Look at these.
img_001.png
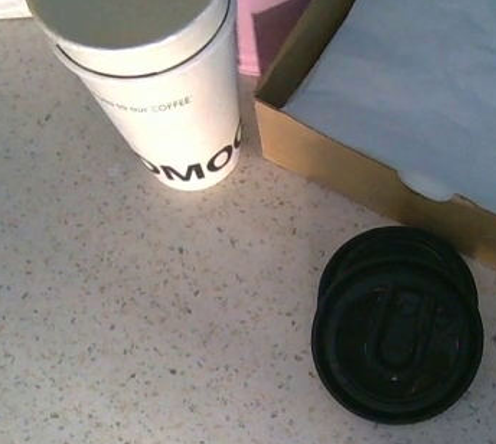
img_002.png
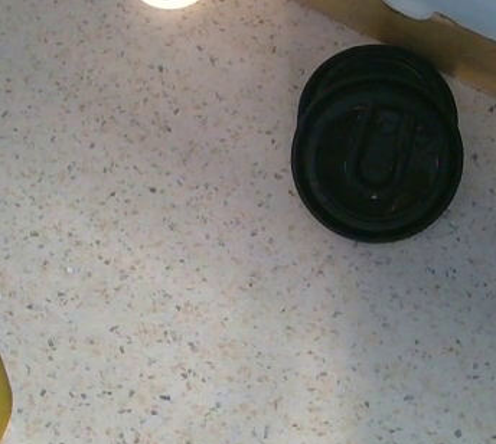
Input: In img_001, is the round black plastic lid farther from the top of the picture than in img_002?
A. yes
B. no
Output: A
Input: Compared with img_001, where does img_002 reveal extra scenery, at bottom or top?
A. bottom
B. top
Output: A
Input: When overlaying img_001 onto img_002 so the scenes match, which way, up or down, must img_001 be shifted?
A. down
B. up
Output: B
